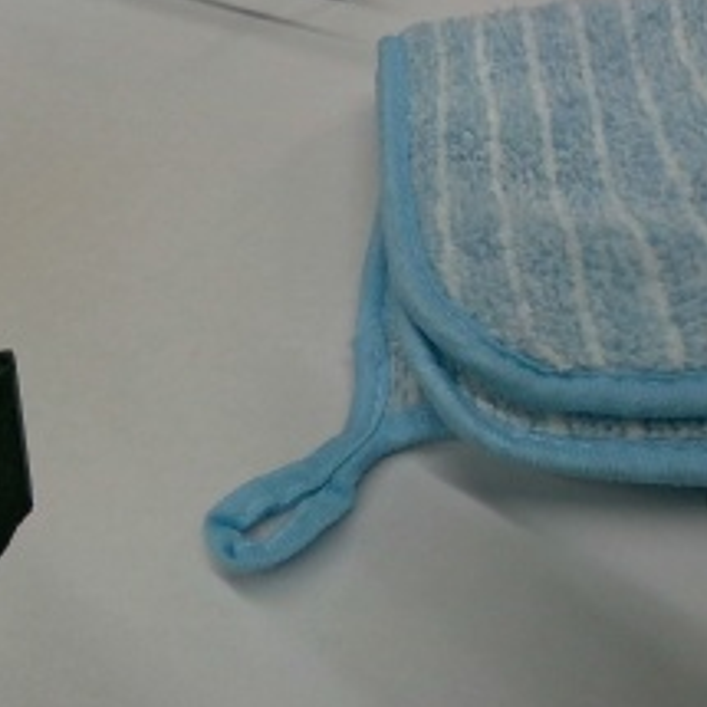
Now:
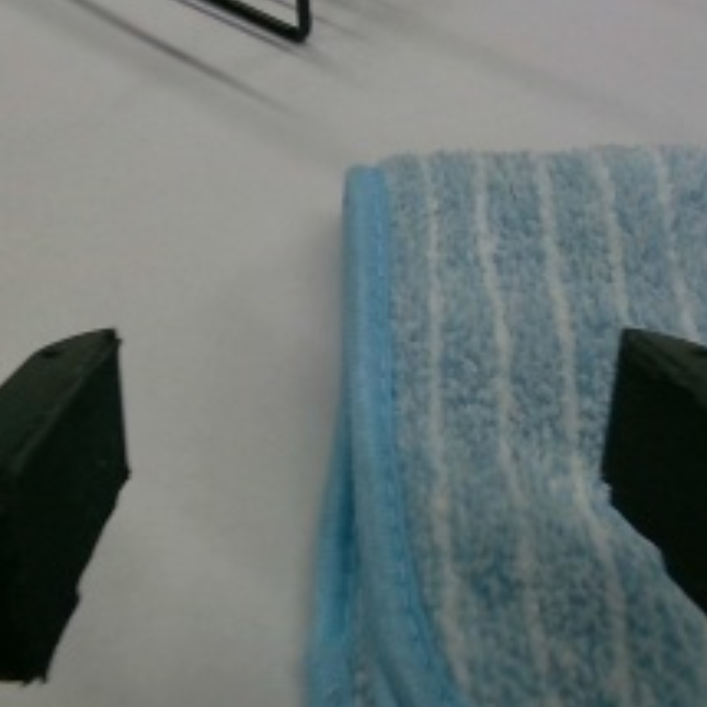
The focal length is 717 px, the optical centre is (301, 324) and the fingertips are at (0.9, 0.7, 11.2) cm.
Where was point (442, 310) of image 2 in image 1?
[446, 105]
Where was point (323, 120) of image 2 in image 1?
[368, 37]
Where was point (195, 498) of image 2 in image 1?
[274, 267]
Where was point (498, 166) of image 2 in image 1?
[492, 18]
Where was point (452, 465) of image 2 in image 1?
[454, 191]
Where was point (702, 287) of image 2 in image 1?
[657, 73]
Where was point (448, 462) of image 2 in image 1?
[451, 189]
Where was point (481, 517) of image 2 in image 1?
[474, 214]
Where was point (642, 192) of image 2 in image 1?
[608, 18]
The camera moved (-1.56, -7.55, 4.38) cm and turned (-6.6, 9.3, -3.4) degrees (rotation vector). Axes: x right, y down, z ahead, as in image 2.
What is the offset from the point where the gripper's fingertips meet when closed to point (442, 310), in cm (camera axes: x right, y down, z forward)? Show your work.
Match in image 1: (446, 105)
Lens distortion: small
Without the rotation = (446, 105) rotated by (6.6, -9.3, 3.4) degrees = (347, 23)
Disparity in y = 23 − 310 = -287 px
Pixels from centre = 23 − 324 = -301 px
Depth = (focal length × move down − pixels from centre × move ahead) ÷ disparity = (717 × (-7.55) − (-301) × 4.38) ÷ (-287) = (-5413.35 − (-1318.38)) ÷ (-287) = -4094.97 ÷ (-287) = 14.3 cm
Right of the camera = (x − centre x) × depth ÷ focal length = (442 − 301) × 14.3 ÷ 717 = 2.8 cm
Down from the camera = (y − centre y) × depth ÷ focal length = (310 − 324) × 14.3 ÷ 717 = -0.3 cm
Offset = (right, down, depth) − fingertips = (2.8, -0.3, 14.3) − (0.9, 0.7, 11.2) = (1.9, -1.0, 3.1) cm
Would closing now pinch that exact spot? no
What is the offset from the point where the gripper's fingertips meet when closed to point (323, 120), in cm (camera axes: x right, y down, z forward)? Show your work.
Match in image 1: (368, 37)
Lens distortion: small
Without the rotation = (368, 37) rotated by (6.6, -9.3, 3.4) degrees = (272, -61)
Disparity in y = -61 − 120 = -181 px
Pixels from centre = -61 − 324 = -385 px
Depth = (focal length × move down − pixels from centre × move ahead) ÷ disparity = (717 × (-7.55) − (-385) × 4.38) ÷ (-181) = (-5413.35 − (-1686.3)) ÷ (-181) = -3727.05 ÷ (-181) = 20.6 cm
Right of the camera = (x − centre x) × depth ÷ focal length = (323 − 301) × 20.6 ÷ 717 = 0.6 cm
Down from the camera = (y − centre y) × depth ÷ focal length = (120 − 324) × 20.6 ÷ 717 = -5.9 cm
Offset = (right, down, depth) − fingertips = (0.6, -5.9, 20.6) − (0.9, 0.7, 11.2) = (-0.3, -6.6, 9.4) cm
Would closing now pinch that exact spot? no
